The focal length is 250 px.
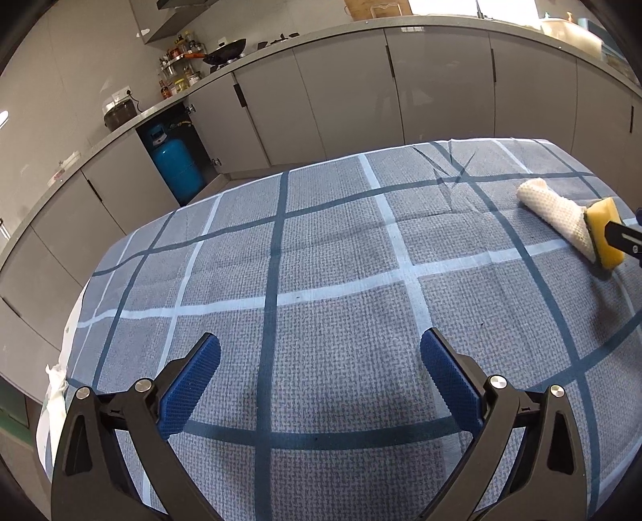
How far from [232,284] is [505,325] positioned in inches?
8.61

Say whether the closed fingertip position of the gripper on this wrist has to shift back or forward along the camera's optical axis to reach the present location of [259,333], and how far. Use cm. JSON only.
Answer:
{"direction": "forward", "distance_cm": 4.3}

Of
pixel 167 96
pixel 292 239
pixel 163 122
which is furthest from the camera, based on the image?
pixel 167 96

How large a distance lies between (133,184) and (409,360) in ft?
4.96

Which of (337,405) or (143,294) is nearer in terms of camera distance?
(337,405)

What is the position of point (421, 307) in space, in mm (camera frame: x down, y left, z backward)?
(29, -67, -149)

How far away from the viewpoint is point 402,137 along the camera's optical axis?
3.270 ft

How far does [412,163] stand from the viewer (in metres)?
0.26

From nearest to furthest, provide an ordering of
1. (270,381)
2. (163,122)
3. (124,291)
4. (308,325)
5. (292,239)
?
1. (270,381)
2. (308,325)
3. (292,239)
4. (124,291)
5. (163,122)

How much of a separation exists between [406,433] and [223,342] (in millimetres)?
143

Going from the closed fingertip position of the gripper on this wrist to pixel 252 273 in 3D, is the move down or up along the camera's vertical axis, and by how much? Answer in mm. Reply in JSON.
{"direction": "up", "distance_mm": 25}

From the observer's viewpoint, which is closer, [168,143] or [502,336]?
[502,336]

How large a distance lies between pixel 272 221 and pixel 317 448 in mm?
217

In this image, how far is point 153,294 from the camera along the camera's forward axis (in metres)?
0.24

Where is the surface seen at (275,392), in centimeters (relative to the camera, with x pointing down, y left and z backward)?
(8.2, 2.7, -14.0)

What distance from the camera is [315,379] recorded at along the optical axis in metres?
0.14

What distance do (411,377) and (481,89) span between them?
43.47 inches

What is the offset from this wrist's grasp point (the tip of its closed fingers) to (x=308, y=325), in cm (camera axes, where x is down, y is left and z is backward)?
(0.8, 0.6, -3.7)

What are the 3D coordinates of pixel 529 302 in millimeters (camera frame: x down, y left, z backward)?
(27, -147, -124)

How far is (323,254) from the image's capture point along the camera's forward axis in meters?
0.21

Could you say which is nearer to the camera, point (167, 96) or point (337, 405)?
point (337, 405)

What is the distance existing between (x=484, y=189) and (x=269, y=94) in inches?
48.93

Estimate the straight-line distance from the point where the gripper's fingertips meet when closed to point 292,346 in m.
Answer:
0.04

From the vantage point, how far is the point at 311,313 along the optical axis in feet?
0.57

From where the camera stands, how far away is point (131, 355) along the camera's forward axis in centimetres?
18.4

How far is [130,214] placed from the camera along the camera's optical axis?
3.526ft

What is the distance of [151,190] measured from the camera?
1.17 meters
